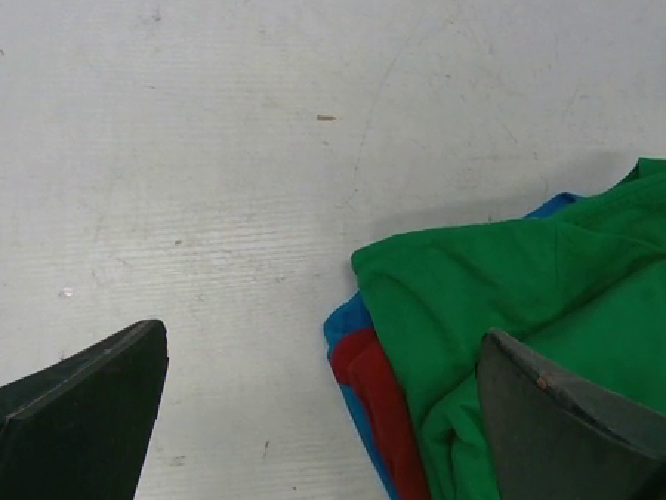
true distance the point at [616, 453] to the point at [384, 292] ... 0.250m
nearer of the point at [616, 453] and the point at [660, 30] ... the point at [616, 453]
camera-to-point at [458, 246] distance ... 0.312m
